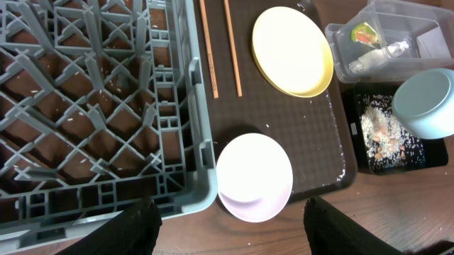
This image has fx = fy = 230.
| the yellow plate near column 292, row 54 span across | 0.19 metres |
| camera-to-yellow plate near column 292, row 54 distance | 0.44 metres |
